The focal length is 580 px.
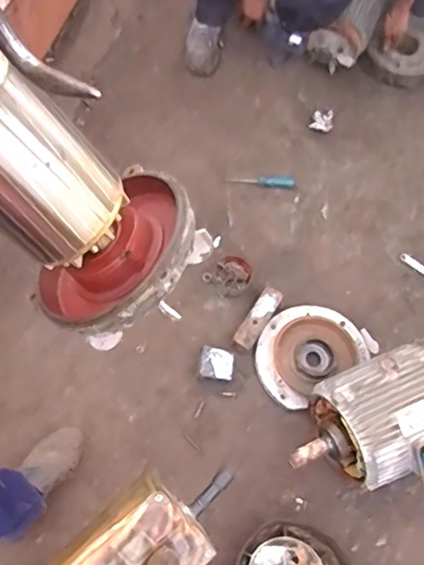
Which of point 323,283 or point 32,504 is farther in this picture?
point 323,283

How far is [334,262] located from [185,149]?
1.786 ft

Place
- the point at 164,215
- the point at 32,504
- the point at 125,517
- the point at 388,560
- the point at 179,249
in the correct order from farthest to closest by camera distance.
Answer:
1. the point at 388,560
2. the point at 32,504
3. the point at 164,215
4. the point at 179,249
5. the point at 125,517

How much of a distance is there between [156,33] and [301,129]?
0.550 metres

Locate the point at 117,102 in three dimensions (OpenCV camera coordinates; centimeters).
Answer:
(-28.8, -53.4, 176.2)

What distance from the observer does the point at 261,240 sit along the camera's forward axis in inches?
64.65

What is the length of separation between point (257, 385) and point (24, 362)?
588mm

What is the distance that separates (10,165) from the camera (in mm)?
518

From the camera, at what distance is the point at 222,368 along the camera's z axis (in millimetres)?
1408

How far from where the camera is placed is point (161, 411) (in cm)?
142.1

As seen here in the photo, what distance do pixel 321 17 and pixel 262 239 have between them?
562 mm

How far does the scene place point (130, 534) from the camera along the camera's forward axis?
424 mm

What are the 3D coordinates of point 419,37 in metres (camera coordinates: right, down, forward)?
(0.624, -0.736, 1.895)

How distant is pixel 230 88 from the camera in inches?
71.12

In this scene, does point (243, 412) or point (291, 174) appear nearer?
point (243, 412)

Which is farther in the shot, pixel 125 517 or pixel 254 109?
pixel 254 109

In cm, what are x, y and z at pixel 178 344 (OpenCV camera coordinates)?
(-8.8, 16.0, 145.6)

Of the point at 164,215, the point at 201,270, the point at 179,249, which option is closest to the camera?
the point at 179,249

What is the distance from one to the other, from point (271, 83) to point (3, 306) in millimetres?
1041

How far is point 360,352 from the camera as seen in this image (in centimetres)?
149.4

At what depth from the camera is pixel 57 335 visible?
1421 mm

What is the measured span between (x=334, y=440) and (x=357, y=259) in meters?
0.570

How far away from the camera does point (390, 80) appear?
1.872 metres
